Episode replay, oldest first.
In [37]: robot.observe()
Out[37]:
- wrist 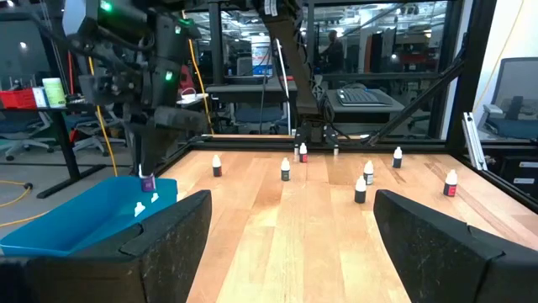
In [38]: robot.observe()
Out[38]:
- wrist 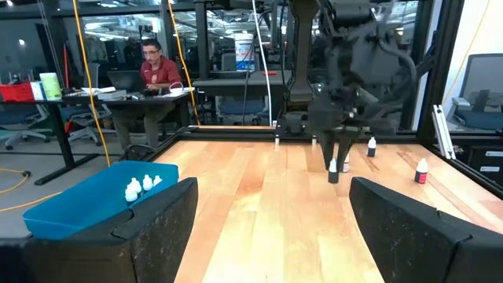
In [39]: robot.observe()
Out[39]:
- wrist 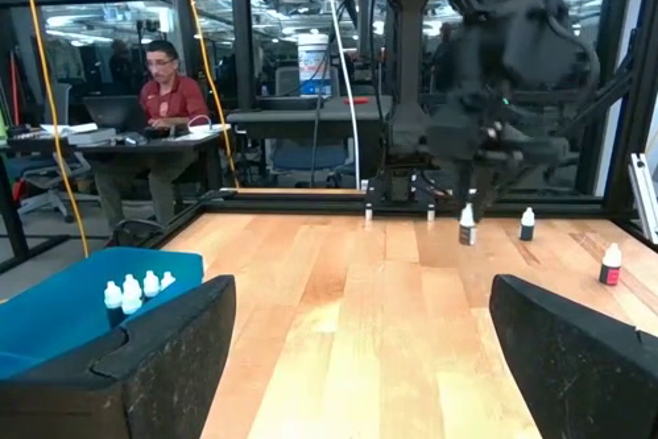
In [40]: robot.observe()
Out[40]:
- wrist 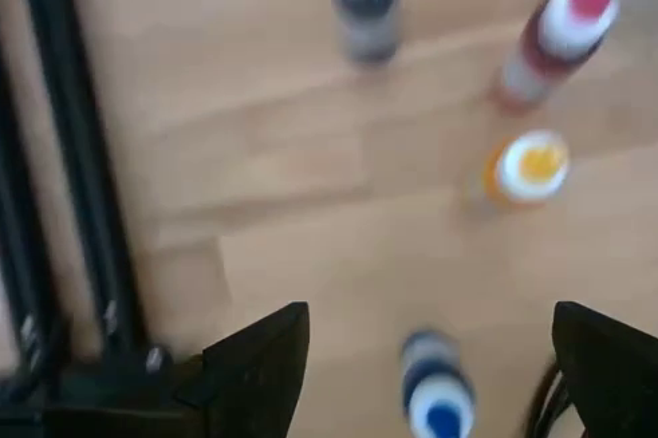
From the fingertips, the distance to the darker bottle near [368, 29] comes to 18.3 cm.
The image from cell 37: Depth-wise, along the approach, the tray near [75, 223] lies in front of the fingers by 23.2 cm.
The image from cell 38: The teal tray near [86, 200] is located 42.5 cm from the end effector's fingertips.
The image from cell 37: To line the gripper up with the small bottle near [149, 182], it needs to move 18.6 cm left.
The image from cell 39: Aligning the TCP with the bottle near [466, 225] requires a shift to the right.
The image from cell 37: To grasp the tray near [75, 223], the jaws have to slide left.
